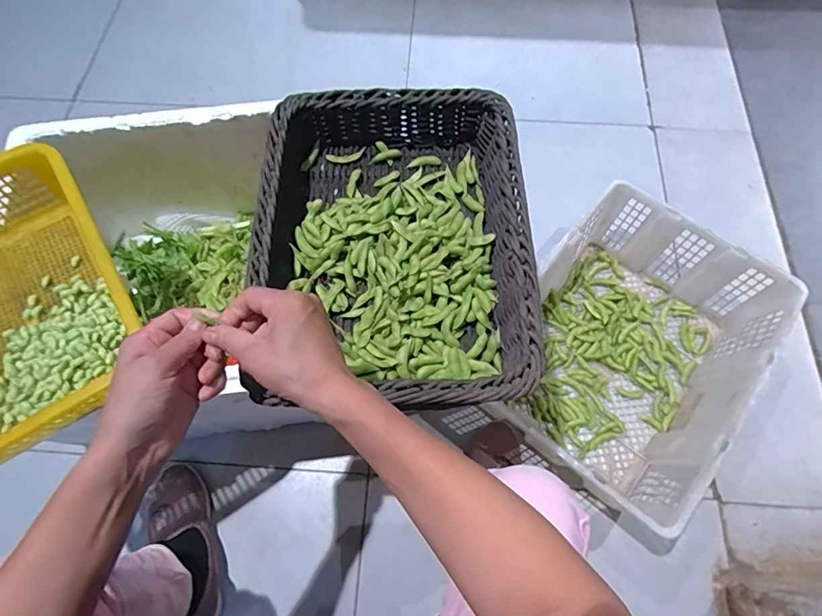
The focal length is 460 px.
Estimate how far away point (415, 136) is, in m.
0.502
